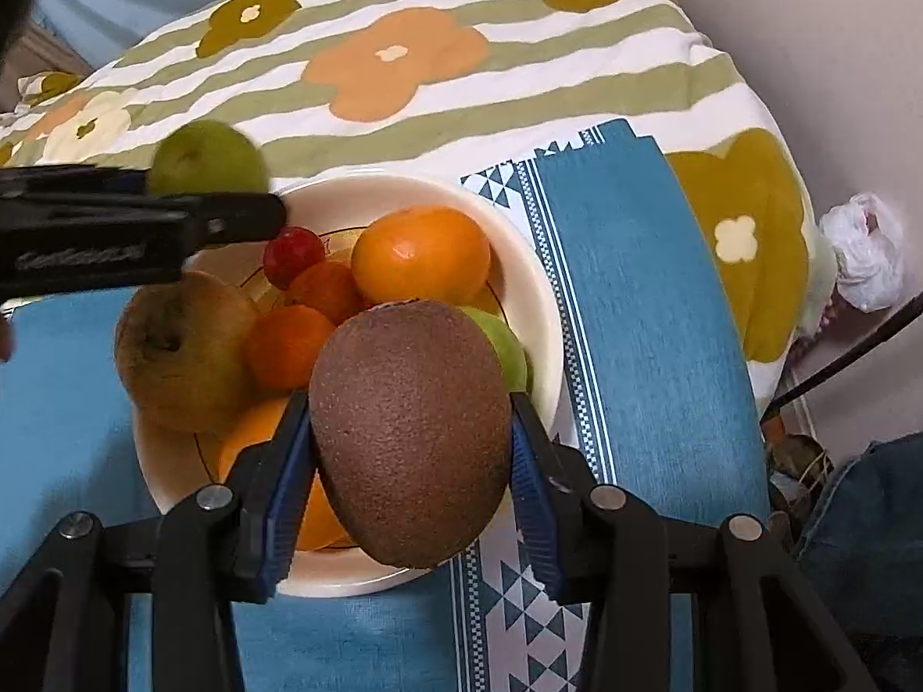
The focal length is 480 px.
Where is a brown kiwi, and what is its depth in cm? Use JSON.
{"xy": [407, 387], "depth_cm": 10.0}
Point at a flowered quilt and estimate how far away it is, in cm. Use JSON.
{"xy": [446, 56], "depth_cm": 64.8}
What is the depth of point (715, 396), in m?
0.17
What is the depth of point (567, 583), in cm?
6.3
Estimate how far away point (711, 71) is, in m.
0.47
